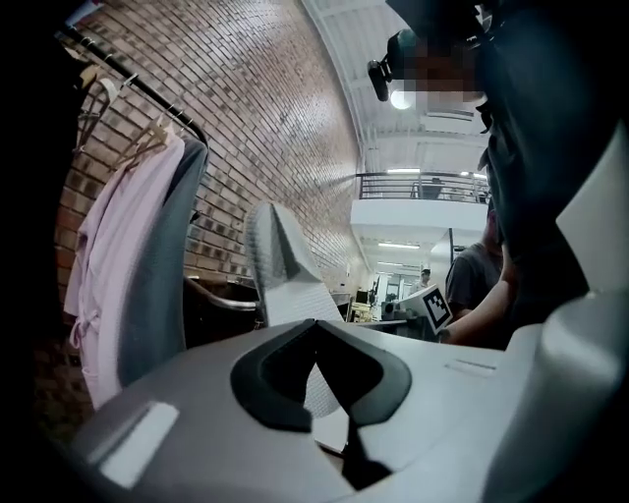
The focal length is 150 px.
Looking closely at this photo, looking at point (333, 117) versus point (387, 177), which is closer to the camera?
point (333, 117)

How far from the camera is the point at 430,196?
2.765m

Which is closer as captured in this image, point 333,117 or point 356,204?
point 333,117

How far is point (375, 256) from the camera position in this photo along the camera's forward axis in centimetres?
510.5

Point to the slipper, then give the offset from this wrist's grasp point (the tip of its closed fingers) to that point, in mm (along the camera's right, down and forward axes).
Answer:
(285, 270), offset (-42, -28, 66)

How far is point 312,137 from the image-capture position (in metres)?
1.413

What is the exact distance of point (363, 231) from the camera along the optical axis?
11.683ft

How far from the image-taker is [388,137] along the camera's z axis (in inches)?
146.34

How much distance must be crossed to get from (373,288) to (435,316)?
5543mm

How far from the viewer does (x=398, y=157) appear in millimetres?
4032

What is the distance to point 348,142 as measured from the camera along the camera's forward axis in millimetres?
2829

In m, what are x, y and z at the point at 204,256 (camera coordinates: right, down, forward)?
(-0.514, 0.034, 0.610)

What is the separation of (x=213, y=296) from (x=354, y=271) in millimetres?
4172

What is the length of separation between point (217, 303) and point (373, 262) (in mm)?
5581

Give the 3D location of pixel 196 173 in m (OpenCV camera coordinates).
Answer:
(-0.204, -0.132, 0.200)

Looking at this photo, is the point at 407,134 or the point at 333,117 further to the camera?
the point at 407,134

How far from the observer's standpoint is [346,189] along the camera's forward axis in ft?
9.132

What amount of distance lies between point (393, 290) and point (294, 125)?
18.614 ft
